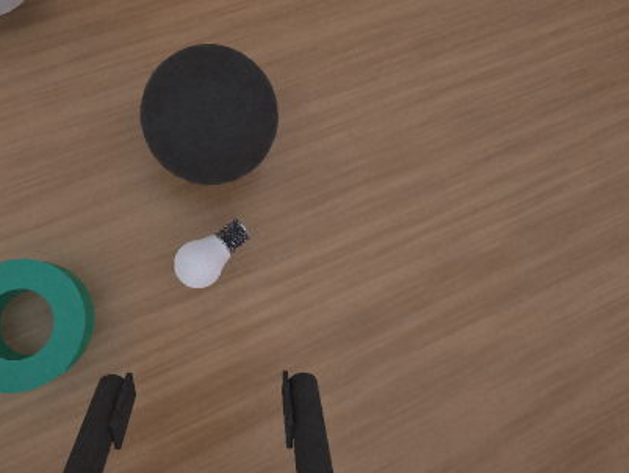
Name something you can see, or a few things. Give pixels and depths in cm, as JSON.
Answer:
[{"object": "ball", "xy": [208, 115], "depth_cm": 17.3}, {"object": "bulb", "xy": [208, 256], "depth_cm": 20.7}]

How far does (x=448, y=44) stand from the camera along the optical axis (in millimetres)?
285

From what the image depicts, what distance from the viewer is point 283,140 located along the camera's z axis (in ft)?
0.815

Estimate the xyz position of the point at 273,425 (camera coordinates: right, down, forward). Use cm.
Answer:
(-2.3, 9.5, 22.7)

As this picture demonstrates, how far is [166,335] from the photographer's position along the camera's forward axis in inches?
8.58

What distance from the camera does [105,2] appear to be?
231 mm

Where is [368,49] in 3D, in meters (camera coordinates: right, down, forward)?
(0.031, -0.116, 0.270)

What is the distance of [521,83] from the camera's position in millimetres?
294

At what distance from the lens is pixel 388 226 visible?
25.8 centimetres

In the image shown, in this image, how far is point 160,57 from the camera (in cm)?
23.6

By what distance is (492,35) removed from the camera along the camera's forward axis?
11.57 inches
